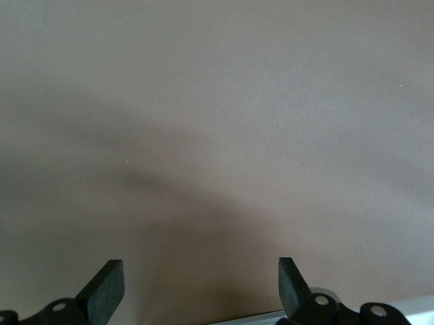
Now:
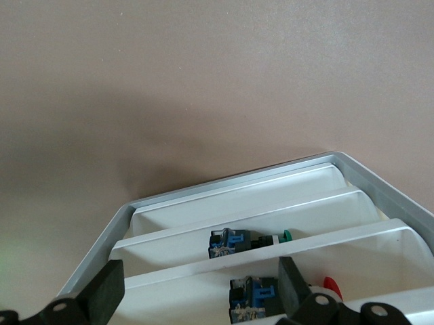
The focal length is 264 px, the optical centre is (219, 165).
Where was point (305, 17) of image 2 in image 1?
[304, 213]
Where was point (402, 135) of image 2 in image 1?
[367, 297]
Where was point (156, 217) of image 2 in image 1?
out of view
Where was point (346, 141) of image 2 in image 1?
hidden
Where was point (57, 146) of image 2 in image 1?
[81, 284]
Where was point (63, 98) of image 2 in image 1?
[99, 247]
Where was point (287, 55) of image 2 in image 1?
[288, 236]
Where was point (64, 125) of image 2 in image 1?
[93, 268]
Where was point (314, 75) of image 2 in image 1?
[306, 251]
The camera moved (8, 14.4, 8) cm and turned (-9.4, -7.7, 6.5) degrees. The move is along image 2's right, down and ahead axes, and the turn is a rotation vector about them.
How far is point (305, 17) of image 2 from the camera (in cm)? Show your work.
Match in image 1: (304, 213)
Lens distortion: small
With the camera's turn undone = (304, 213) rotated by (9.4, 7.7, -6.5) degrees = (346, 158)
Shift in y = 158 - 17 = 141 px
Pixels from centre = 158 - 165 = -7 px
Depth = (focal length · move down - pixels from centre · move ahead) / shift = (264 · 14.4 - (-7) · 8) / 141 = (3801.6 - (-56)) / 141 = 3857.6 / 141 = 27.4 cm
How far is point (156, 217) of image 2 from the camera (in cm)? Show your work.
Match in image 1: out of view, so can't triangulate
Estimated depth ≈ 32.3 cm
